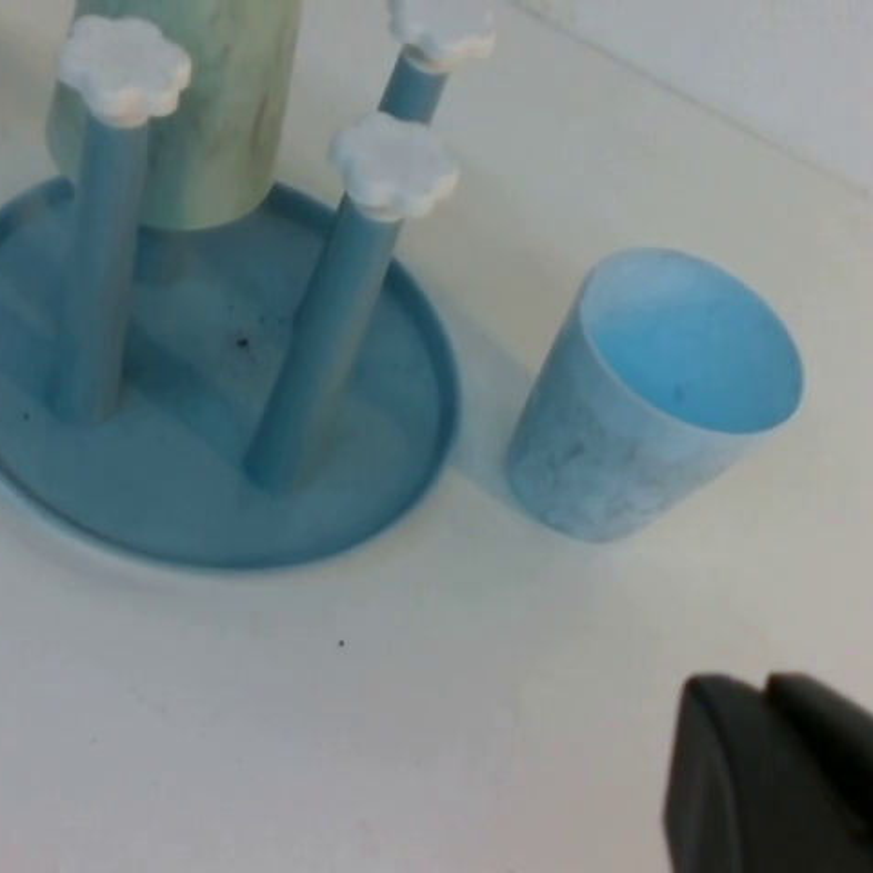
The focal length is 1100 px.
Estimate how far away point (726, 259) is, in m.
0.524
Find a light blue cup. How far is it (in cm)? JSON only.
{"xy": [672, 368], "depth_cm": 39.8}
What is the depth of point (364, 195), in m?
0.266
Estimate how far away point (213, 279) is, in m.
0.429
